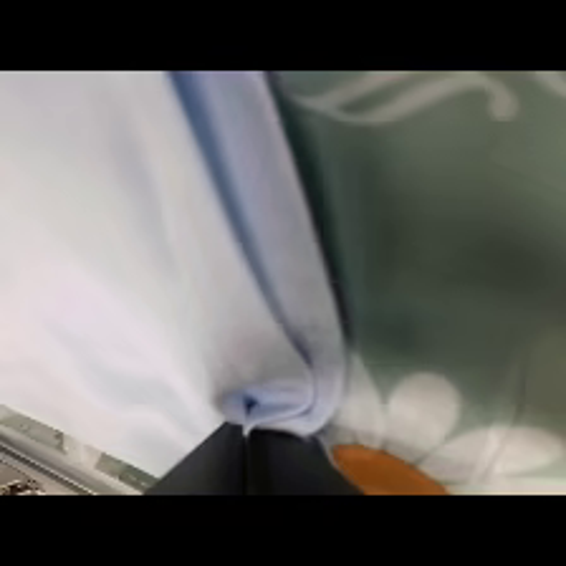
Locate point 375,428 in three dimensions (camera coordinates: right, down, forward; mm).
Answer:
(35, 31, 159)

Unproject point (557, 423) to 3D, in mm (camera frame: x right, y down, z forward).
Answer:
(63, 22, 117)

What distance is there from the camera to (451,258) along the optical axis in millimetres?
103

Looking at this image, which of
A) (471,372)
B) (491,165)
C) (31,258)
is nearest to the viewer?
(491,165)

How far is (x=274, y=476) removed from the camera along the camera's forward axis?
5.78 inches

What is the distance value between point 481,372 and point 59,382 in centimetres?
18.0

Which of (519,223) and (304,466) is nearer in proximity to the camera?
(519,223)

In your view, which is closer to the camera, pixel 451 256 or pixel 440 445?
pixel 451 256

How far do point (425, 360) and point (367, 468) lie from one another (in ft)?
0.174

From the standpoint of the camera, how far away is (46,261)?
183 mm

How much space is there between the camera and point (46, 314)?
20.8 cm

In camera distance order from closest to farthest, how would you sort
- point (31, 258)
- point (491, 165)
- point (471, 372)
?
1. point (491, 165)
2. point (471, 372)
3. point (31, 258)

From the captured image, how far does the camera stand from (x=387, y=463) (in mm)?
164

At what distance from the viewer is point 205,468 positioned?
144 millimetres

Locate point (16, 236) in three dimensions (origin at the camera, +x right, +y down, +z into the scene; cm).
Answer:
(-7.1, -2.5, 17.9)

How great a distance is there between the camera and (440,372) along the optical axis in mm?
126

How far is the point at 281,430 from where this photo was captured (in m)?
0.171

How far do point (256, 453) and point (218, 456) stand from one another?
1.8cm

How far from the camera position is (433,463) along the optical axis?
15.3cm

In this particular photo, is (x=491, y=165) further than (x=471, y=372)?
No

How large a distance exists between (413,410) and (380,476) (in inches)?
1.30

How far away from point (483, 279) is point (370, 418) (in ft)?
0.215

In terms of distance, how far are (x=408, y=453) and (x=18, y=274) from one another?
0.450ft
